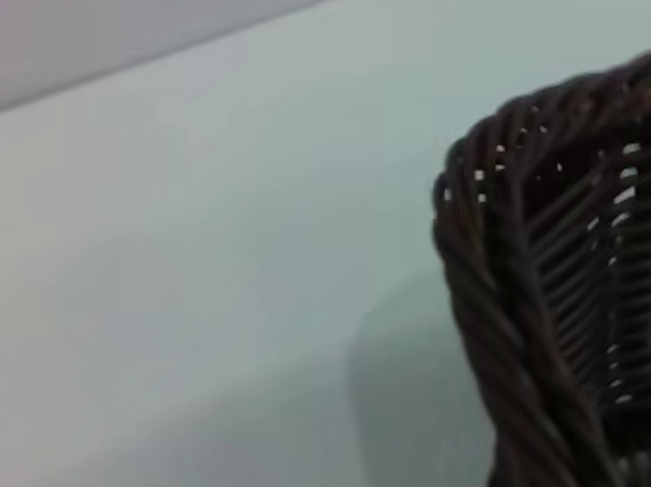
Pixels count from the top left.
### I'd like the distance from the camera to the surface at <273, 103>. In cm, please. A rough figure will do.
Approximately 46 centimetres.

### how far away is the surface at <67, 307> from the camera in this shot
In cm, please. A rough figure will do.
Its depth is about 41 centimetres.

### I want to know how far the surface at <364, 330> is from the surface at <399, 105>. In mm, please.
Estimated: 102 millimetres.

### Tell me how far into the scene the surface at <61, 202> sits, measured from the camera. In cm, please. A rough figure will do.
It's roughly 44 centimetres from the lens.

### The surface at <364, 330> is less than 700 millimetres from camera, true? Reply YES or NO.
YES

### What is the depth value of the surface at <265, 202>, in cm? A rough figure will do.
Approximately 43 centimetres.

